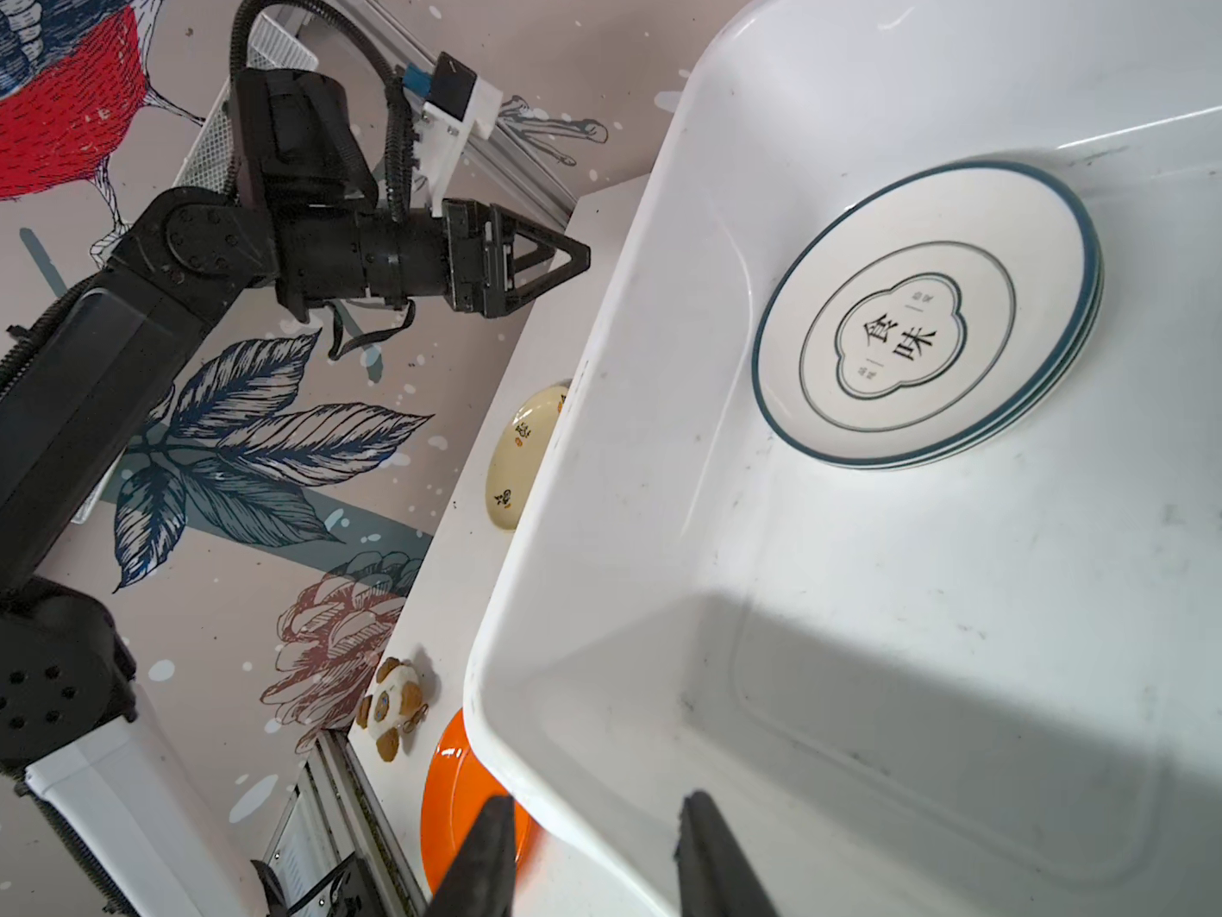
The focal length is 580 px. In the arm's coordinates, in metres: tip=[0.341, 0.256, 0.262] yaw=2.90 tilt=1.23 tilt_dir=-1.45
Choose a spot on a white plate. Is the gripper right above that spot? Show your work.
White plate: pixel (929, 315)
Where the gripper would land: (1005, 875)
Error right in the image ~ 0.060 m, ignoring height (the point only appears left of the landing spot because of the viewpoint)
Error up in the image ~ 0.252 m
Image right, in the arm's axes = (cos(yaw), sin(yaw)) = (cos(2.90), sin(2.90)) = (-0.971, 0.239)
Image up, in the arm's axes = (-sin(yaw), cos(yaw)) = (-0.239, -0.971)
Move = error right * image right + error up * image up = 0.060 * (-0.971, 0.239) + 0.252 * (-0.239, -0.971) = (-0.118, -0.230) m
New position = tip + move = (0.341, 0.256) + (-0.118, -0.230) = (0.223, 0.026) m
Length of the move = sqrt((-0.118)**2 + (-0.230)**2) = 0.259 m
Lined up (within 0.02 m)? 0.259 >= 0.02, so no
